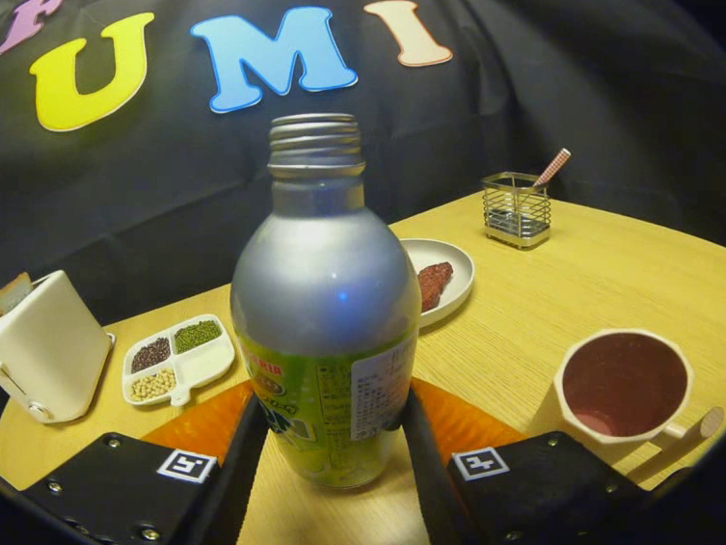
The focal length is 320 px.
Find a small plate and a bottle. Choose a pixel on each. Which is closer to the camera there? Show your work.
Small plate: at (427, 251), depth ~ 40.6 cm
Bottle: at (324, 280), depth ~ 8.0 cm
Depths: 8.0 < 40.6
Closer: bottle
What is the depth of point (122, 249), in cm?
50.1
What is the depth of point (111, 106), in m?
0.419
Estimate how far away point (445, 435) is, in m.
0.086
